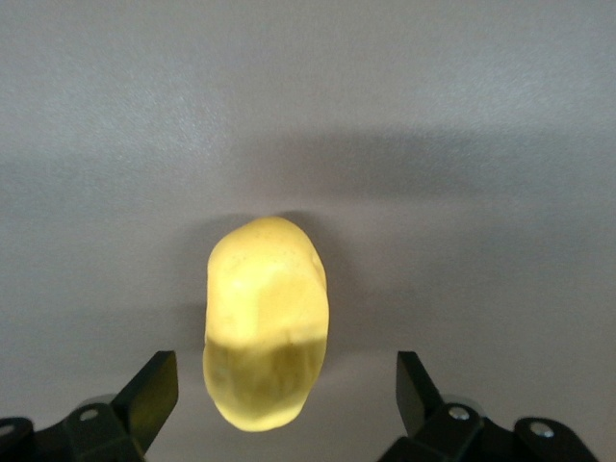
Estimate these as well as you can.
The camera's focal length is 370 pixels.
<question>Planning a pinch grasp on the small oblong yellow potato: how wide is it? Tell me briefly.</question>
<answer>Around 4.9 cm, I'd say.</answer>
<question>How long does the small oblong yellow potato measure from end to end? Tell me briefly.</question>
<answer>8.7 cm end to end.</answer>
<question>What distance is the small oblong yellow potato from the camera at? Tell me briefly.</question>
<answer>Roughly 14.1 cm from the viewpoint.</answer>
